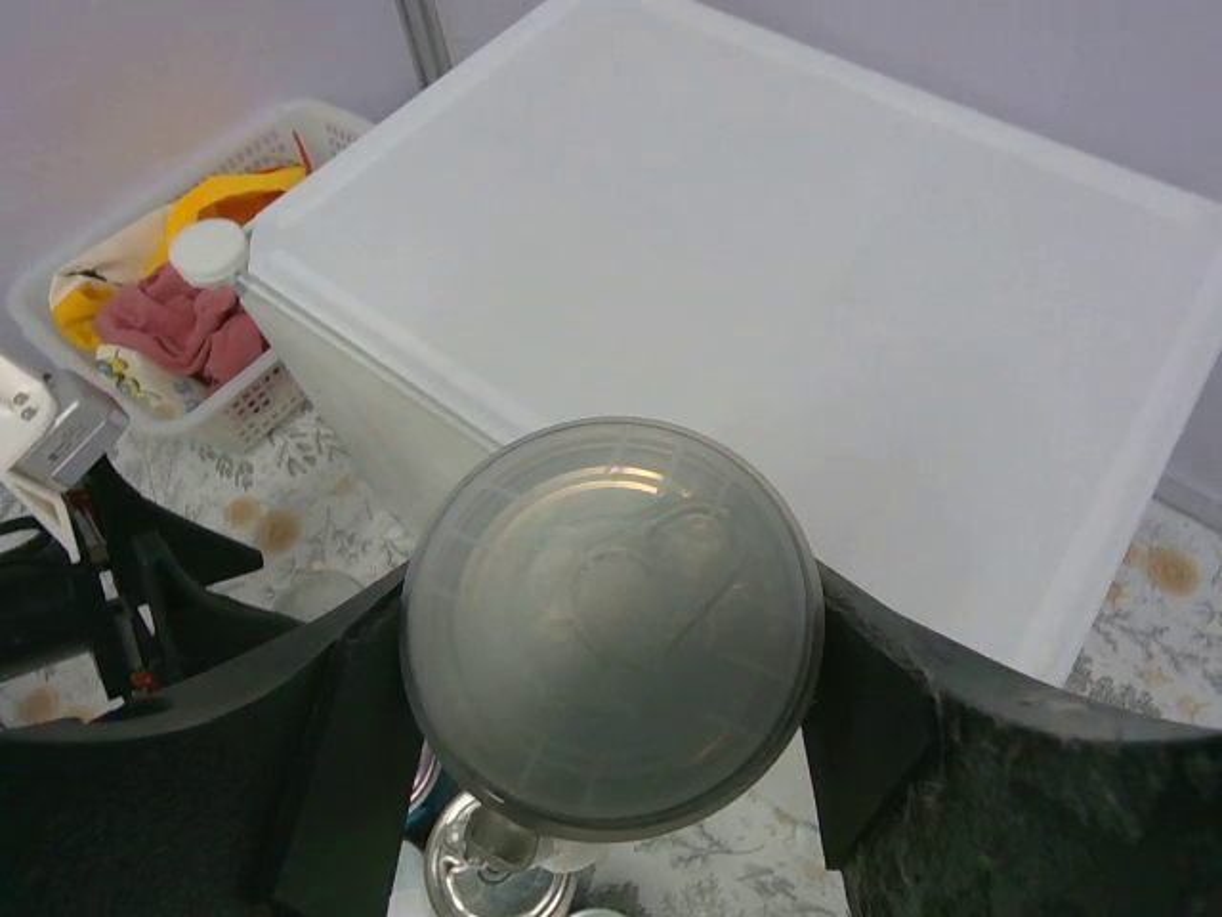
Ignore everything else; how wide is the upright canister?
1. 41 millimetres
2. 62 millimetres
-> 2
